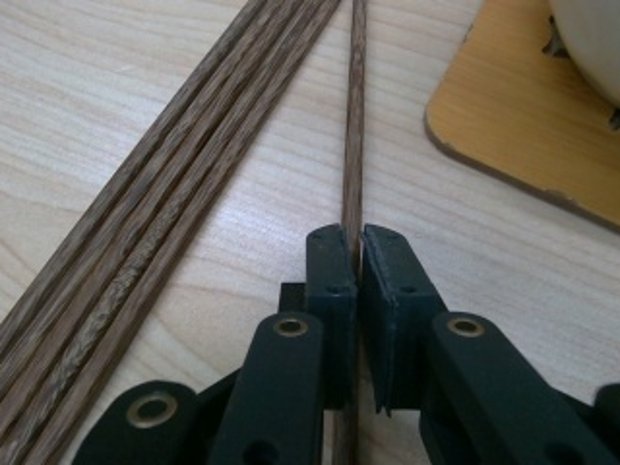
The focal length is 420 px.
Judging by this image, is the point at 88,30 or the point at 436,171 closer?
the point at 436,171

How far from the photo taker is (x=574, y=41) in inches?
4.37

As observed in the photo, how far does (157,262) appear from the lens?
11.6cm

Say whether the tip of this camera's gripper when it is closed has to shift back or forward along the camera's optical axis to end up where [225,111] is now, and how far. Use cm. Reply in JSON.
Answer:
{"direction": "forward", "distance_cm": 2.1}

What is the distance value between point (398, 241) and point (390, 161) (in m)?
0.044

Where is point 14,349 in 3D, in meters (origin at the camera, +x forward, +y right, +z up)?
(0.110, -0.077, -0.031)

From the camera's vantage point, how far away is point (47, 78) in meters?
0.142

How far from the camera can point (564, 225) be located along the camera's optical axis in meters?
0.119

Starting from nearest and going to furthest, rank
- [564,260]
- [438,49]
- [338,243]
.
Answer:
[338,243] → [564,260] → [438,49]

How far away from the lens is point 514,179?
0.398 feet

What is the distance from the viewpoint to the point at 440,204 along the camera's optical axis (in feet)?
0.401

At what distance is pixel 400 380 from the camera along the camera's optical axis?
0.077m

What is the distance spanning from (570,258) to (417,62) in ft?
0.252

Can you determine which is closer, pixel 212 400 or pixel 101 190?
pixel 212 400

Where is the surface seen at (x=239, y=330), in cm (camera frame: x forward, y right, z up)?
(11.3, -1.9, -2.6)

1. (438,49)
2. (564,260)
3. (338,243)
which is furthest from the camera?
(438,49)

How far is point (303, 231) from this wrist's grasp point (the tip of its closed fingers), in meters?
0.016

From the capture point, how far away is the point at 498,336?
0.219ft

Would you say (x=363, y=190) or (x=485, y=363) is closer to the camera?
(x=485, y=363)

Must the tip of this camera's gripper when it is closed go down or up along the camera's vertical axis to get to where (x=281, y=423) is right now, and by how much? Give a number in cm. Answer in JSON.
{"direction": "down", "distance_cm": 1.7}

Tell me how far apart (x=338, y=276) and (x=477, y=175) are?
0.222 feet

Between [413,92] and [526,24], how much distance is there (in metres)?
0.045

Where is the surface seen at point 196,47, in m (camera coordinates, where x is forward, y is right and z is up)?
(0.144, -0.039, 0.063)

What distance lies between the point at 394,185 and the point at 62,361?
0.333ft

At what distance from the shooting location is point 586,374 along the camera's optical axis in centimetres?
10.6

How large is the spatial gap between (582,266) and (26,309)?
152 millimetres

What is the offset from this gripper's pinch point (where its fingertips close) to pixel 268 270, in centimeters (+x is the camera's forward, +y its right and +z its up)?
(0.6, -2.2, -0.4)
